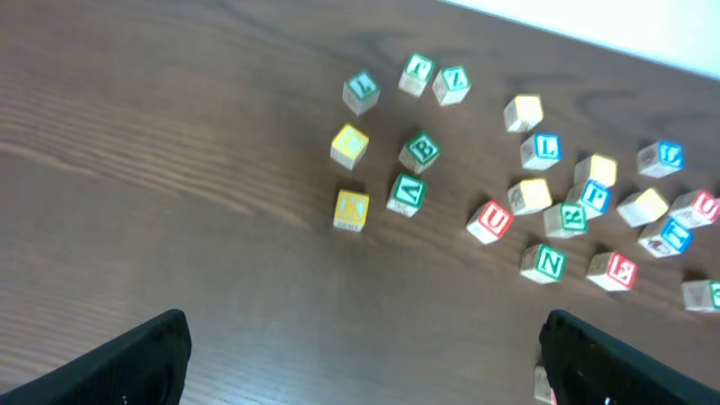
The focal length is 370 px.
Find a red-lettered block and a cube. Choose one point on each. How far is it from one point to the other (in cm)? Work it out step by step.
Red-lettered block: at (613, 270), depth ≈ 37.5 cm
Cube: at (361, 89), depth ≈ 39.8 cm
Difference in the image plane ≈ 32.5 cm
Depth difference = 39.8 − 37.5 = 2.3 cm
Distance = √(difference in the image plane² + depth difference²) = √(32.5² + 2.3²) = 32.6 cm
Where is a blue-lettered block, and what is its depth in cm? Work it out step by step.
Position in the image: (541, 150)
Edge pixels: (541, 133), (541, 170)
Span in the image = 170 − 133 = 37 px
True span ≈ 4.3 cm
Distance from the camera = focal length × true span ÷ span in the image = 370 × 4.3 ÷ 37 = 43.0 cm
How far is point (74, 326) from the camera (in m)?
0.324
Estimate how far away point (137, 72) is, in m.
0.404
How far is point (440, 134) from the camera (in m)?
0.431
